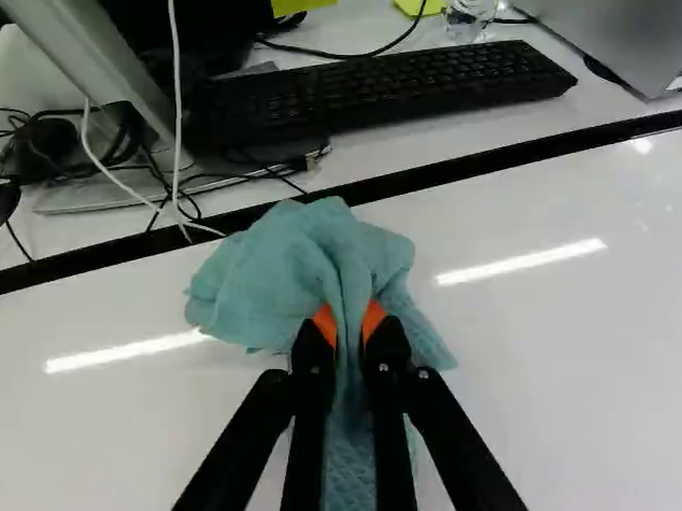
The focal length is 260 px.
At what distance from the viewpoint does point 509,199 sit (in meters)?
0.25

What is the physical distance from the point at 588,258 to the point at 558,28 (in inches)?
14.56

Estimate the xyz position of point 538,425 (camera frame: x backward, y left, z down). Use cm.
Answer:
(-16.1, -13.3, 11.5)

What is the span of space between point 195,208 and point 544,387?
1.133 feet

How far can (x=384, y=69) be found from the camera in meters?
0.32

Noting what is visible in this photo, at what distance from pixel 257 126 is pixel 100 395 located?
27.9 cm

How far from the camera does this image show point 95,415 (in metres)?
0.19

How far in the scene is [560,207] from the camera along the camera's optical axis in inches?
9.43

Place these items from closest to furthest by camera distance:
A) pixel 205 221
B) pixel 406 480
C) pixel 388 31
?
pixel 406 480 → pixel 205 221 → pixel 388 31

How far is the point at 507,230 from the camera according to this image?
23.3cm

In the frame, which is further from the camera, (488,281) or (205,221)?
(205,221)

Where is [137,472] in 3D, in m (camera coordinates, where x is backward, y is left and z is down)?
(-0.172, 0.143, 0.152)

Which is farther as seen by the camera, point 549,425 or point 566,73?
point 566,73

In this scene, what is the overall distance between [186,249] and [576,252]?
1.190 ft

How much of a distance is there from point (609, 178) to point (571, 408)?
0.770 ft

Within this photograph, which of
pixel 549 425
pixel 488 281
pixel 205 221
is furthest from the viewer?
pixel 205 221

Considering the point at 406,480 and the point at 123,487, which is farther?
the point at 123,487

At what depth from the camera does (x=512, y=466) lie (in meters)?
0.15

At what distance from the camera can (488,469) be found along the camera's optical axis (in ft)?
0.26

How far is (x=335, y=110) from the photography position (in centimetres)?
28.1

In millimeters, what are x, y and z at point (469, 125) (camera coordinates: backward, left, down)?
(-297, -149, -151)

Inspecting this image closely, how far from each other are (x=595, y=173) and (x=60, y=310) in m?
0.54

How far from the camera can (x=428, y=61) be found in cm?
32.3
